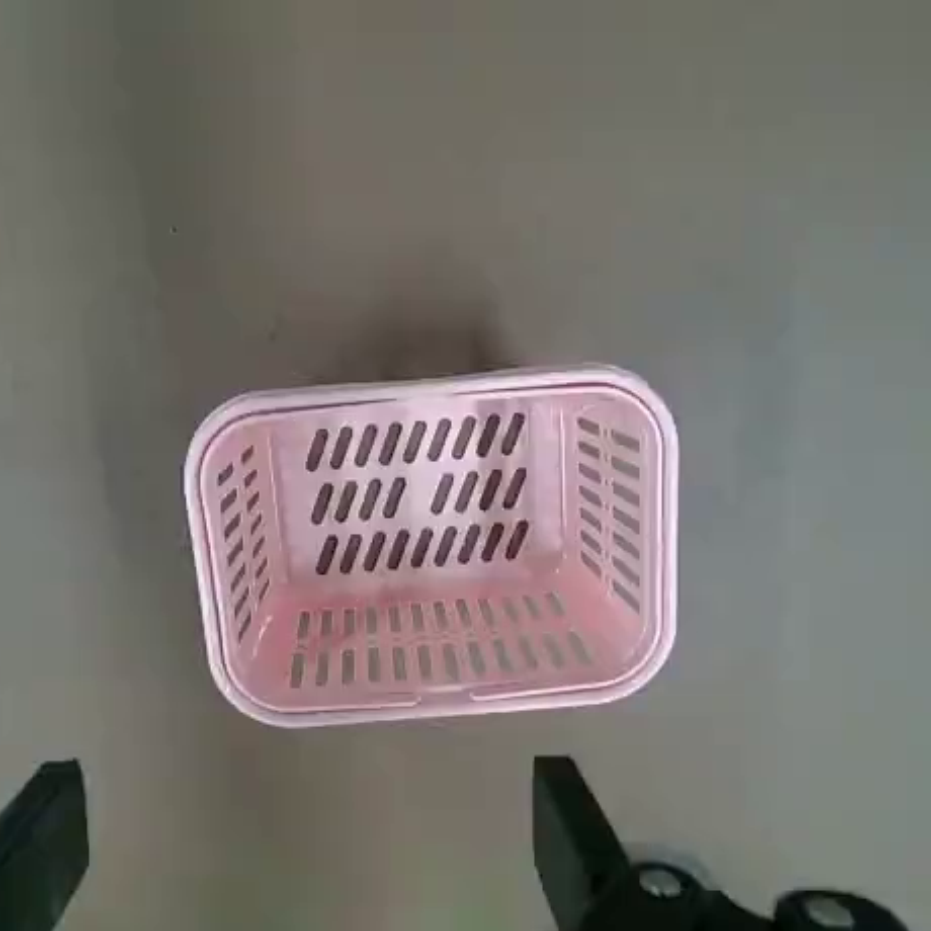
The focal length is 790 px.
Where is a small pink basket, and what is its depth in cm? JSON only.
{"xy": [421, 547], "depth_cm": 60.6}
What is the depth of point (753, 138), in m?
0.535
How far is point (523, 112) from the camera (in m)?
0.533
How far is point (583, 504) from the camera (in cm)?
56.7
